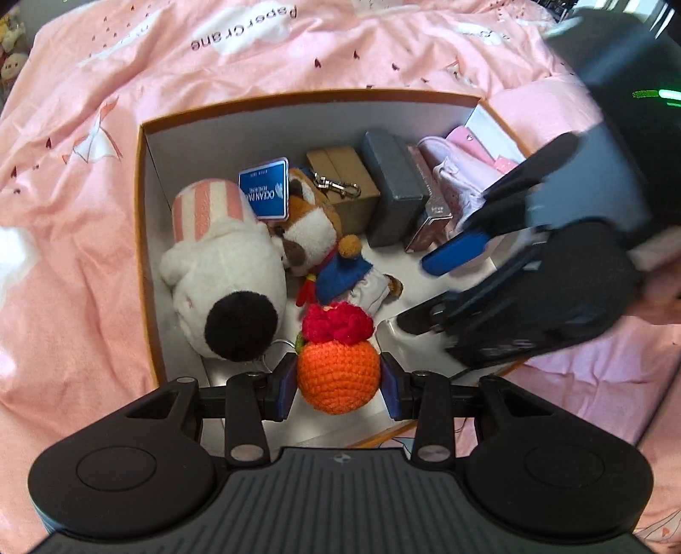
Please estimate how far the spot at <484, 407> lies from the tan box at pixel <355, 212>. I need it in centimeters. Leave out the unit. 19.5
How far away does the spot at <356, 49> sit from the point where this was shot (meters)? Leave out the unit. 0.371
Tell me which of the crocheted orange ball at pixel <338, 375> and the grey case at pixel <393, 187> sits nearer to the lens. crocheted orange ball
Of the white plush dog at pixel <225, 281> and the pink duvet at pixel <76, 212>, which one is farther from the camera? pink duvet
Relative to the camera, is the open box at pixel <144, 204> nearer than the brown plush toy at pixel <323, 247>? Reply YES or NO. YES
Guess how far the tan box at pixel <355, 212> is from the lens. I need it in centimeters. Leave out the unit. 25.1
